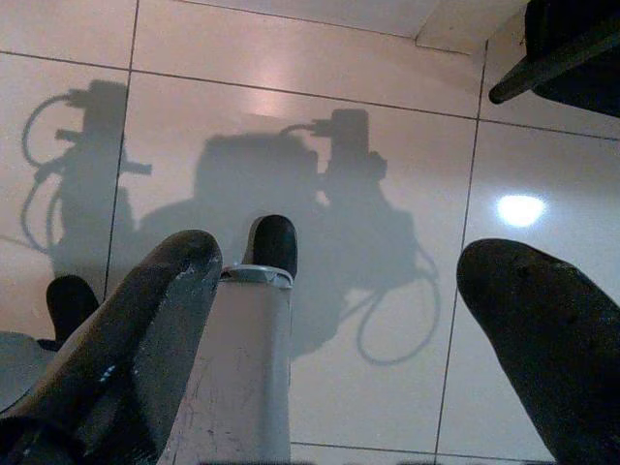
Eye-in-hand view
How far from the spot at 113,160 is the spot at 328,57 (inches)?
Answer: 15 inches.
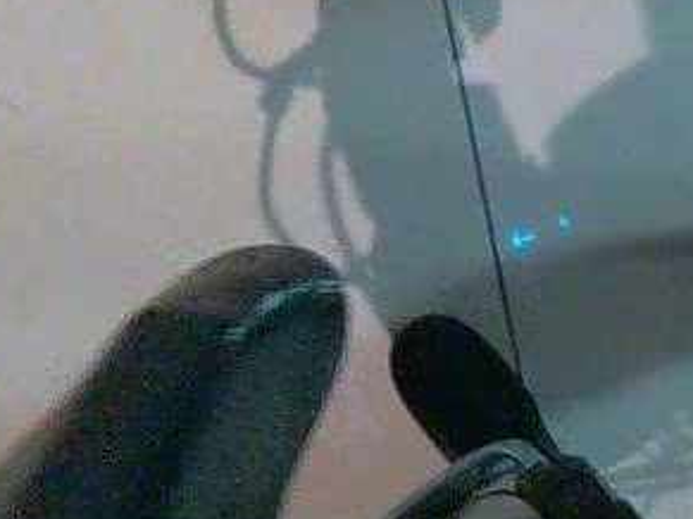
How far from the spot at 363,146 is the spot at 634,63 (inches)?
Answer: 7 inches.
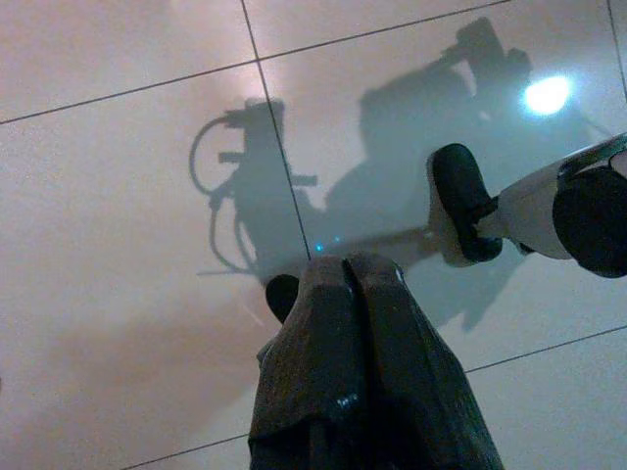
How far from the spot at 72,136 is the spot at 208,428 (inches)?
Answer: 20 inches.
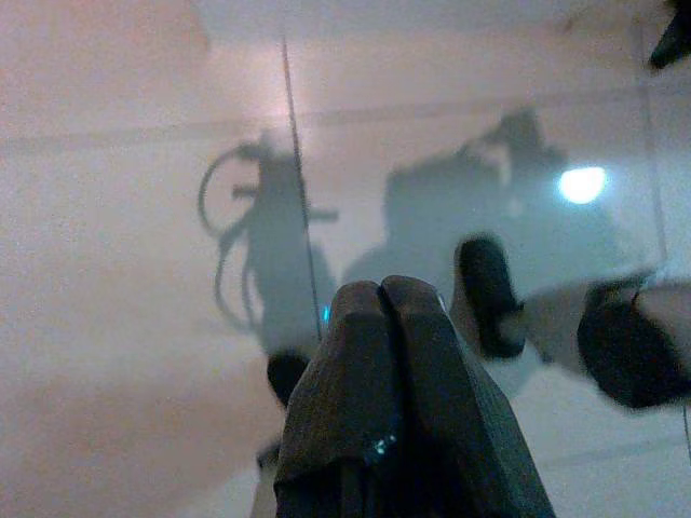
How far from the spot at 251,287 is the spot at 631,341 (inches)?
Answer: 18 inches.
